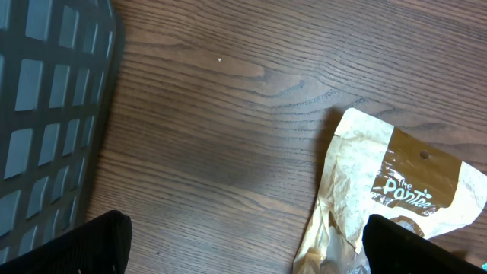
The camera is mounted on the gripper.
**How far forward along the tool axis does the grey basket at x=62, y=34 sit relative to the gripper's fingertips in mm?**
around 78 millimeters

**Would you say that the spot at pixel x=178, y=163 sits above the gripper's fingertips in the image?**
yes

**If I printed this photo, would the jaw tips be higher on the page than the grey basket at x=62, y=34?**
no

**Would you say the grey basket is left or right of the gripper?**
left

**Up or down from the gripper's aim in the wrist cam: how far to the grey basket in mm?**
64 millimeters up

